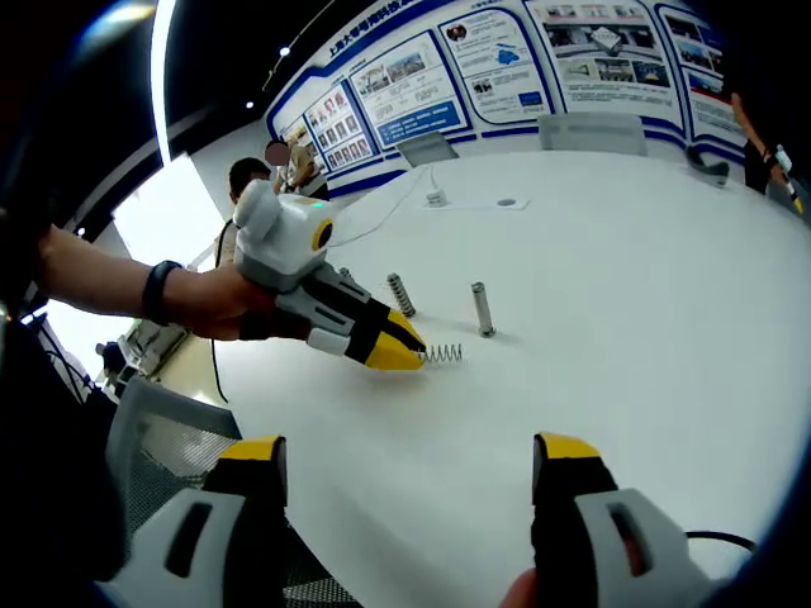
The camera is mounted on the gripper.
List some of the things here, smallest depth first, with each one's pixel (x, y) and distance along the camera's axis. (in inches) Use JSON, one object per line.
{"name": "metal bolt", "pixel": [487, 329], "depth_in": 9.9}
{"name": "white power strip", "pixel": [437, 198], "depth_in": 22.2}
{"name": "gray mesh chair", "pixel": [425, 148], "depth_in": 59.8}
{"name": "blue white poster", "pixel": [341, 137], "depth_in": 110.2}

